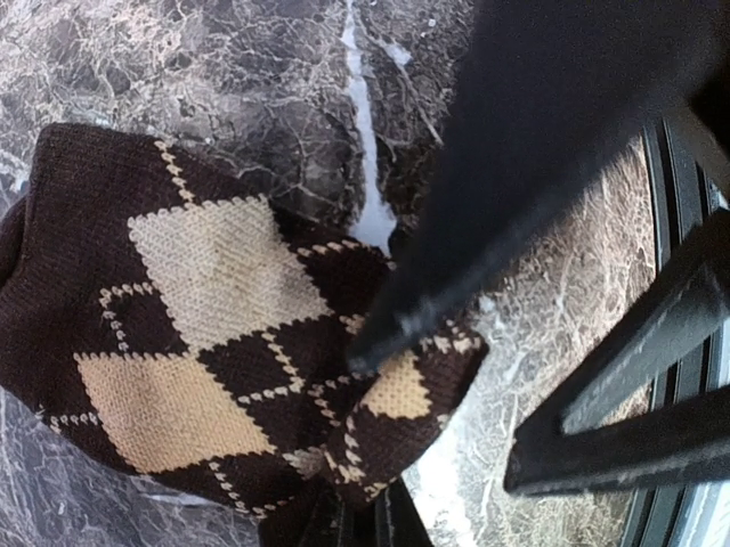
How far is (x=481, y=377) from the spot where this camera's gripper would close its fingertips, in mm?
45

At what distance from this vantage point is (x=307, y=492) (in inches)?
3.54

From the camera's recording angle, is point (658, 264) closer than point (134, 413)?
No

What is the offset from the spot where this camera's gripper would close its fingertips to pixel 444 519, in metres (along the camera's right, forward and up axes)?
(0.026, 0.015, -0.026)

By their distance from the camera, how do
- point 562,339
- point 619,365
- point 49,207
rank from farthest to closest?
point 562,339 > point 49,207 > point 619,365

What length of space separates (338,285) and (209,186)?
0.131 feet

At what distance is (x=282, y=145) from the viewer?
3.92 inches

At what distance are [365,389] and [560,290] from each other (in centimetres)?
6.9

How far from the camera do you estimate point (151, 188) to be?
0.087 metres

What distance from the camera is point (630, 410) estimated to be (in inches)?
4.65

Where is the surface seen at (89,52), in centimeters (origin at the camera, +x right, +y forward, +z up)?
(-8.4, 9.0, 7.0)

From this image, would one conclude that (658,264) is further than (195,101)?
Yes

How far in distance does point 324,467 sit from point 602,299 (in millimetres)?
103

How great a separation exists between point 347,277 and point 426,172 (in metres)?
0.038

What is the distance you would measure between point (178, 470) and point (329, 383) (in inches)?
1.89

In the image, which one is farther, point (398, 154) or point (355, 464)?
point (398, 154)

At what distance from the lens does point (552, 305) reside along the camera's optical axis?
112mm

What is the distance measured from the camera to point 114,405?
0.278ft

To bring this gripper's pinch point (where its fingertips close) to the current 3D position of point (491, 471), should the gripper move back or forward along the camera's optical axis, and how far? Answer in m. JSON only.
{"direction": "forward", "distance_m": 0.018}

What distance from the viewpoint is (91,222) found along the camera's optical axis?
0.086 meters

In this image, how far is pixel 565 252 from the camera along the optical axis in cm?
11.3

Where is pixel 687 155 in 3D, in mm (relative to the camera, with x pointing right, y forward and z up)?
(148, 125, 53)

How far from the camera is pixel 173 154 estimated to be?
0.089 m

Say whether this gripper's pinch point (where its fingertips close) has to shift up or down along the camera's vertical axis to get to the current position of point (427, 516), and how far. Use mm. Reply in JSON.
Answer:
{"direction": "down", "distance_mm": 24}

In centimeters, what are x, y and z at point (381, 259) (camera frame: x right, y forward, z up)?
(0.6, 9.4, 0.4)

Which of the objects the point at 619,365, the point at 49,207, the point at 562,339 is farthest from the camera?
the point at 562,339
